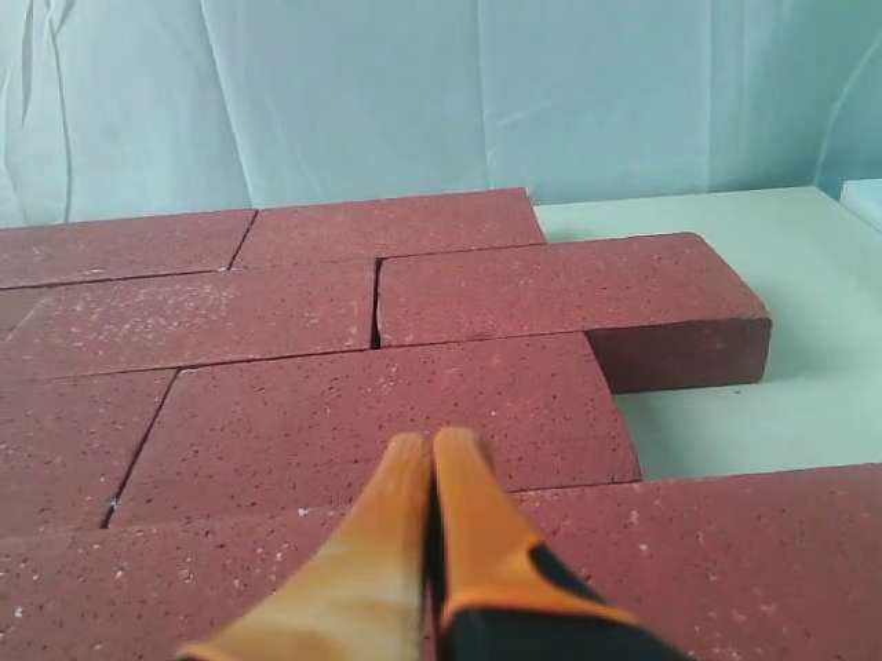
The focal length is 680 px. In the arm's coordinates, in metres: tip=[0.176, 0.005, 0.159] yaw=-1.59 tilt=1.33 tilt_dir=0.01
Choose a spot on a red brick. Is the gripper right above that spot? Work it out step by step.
Red brick: at (488, 219)
Going straight down, the gripper lands: below the image
Offset right in the image ~ 0.027 m
Offset up in the image ~ 0.408 m
Image right, in the arm's axes = (cos(yaw), sin(yaw)) = (cos(-1.59), sin(-1.59)) = (-0.019, -1.000)
Image up, in the arm's axes = (-sin(yaw), cos(yaw)) = (1.000, -0.019)
Move = offset right * image right + offset up * image up = 0.027 * (-0.019, -1.000) + 0.408 * (1.000, -0.019) = (0.407, -0.035) m
Target = tip + move = (0.176, 0.005) + (0.407, -0.035) = (0.583, -0.030) m
Length of the move = sqrt(0.407**2 + (-0.035)**2) = 0.409 m
Lined up (within 0.02 m)? 0.409 >= 0.02, so no
